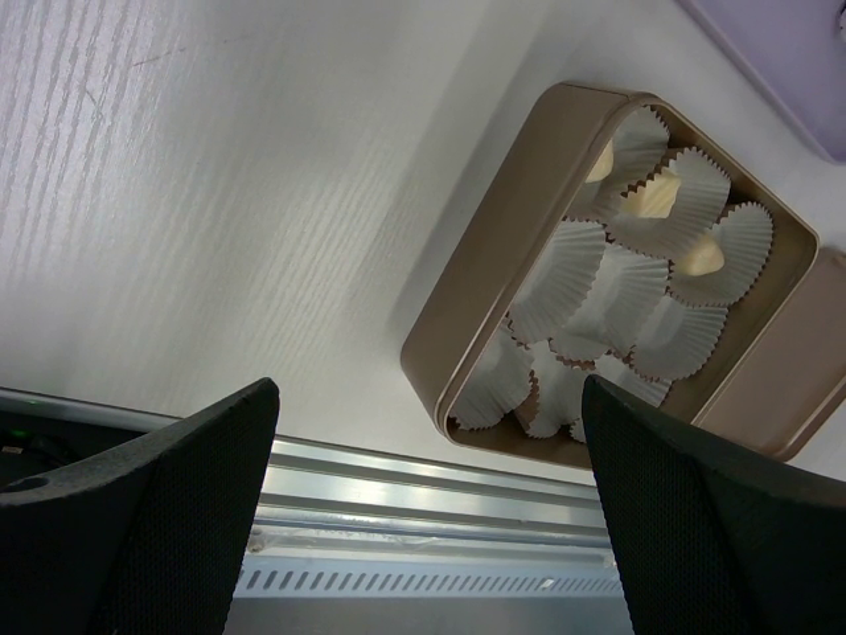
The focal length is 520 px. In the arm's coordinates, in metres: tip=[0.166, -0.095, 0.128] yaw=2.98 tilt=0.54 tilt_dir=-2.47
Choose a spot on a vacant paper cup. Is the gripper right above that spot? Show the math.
Vacant paper cup: pixel (557, 287)
Spot straight below the gripper: (332, 248)
Gap right in the picture ~ 0.118 m
Gap up in the picture ~ -0.033 m
Picture right, in the arm's axes = (cos(yaw), sin(yaw)) = (cos(2.98), sin(2.98)) = (-0.987, 0.161)
Picture up, in the arm's axes = (-sin(yaw), cos(yaw)) = (-0.161, -0.987)
Move = gap right * picture right + gap up * picture up = 0.118 * (-0.987, 0.161) + (-0.033) * (-0.161, -0.987) = (-0.111, 0.052) m
Goal = tip + move = (0.166, -0.095) + (-0.111, 0.052) = (0.055, -0.043) m
Distance to move = sqrt((-0.111)**2 + 0.052**2) = 0.123 m
Lined up (within 0.02 m)? 0.123 >= 0.02, so no
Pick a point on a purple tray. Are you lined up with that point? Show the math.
Purple tray: pixel (785, 42)
Spot straight below the gripper: (332, 248)
Gap right in the picture ~ 0.262 m
Gap up in the picture ~ 0.087 m
Picture right, in the arm's axes = (cos(yaw), sin(yaw)) = (cos(2.98), sin(2.98)) = (-0.987, 0.161)
Picture up, in the arm's axes = (-sin(yaw), cos(yaw)) = (-0.161, -0.987)
Move = gap right * picture right + gap up * picture up = 0.262 * (-0.987, 0.161) + 0.087 * (-0.161, -0.987) = (-0.273, -0.044) m
Goal = tip + move = (0.166, -0.095) + (-0.273, -0.044) = (-0.107, -0.139) m
Distance to move = sqrt((-0.273)**2 + (-0.044)**2) = 0.277 m
Lined up (within 0.02 m)? 0.277 >= 0.02, so no
